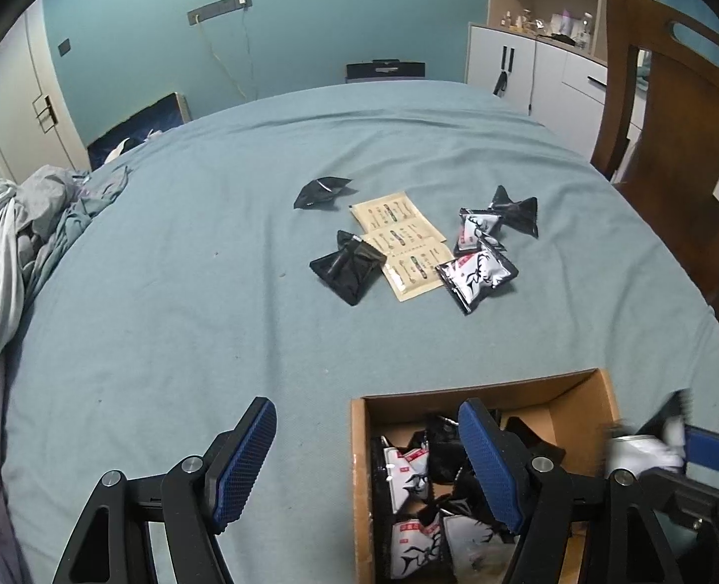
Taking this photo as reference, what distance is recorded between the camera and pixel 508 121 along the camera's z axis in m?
0.57

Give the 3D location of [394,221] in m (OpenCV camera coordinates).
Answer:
(0.040, -0.083, 0.352)

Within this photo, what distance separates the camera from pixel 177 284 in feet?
1.04

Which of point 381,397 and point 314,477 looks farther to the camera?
point 314,477

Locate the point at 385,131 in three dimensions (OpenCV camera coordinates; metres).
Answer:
(0.045, -0.299, 0.514)

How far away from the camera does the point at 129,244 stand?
38.0 cm

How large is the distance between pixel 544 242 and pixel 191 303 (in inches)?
16.31

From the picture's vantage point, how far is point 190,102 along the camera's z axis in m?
1.30

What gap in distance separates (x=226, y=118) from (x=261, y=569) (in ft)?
2.94

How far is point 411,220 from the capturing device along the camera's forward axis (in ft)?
1.15

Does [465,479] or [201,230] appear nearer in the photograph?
[465,479]

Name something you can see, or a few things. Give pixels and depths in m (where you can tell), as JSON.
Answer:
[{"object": "brown wooden chair", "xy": [679, 129]}, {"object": "cardboard box", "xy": [585, 393], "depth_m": 0.167}]

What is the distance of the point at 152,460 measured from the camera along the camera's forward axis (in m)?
0.19

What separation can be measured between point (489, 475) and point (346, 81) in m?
1.79

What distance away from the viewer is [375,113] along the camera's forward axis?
57.2 cm

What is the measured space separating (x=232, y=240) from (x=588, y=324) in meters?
0.41

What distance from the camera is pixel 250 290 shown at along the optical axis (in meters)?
0.30
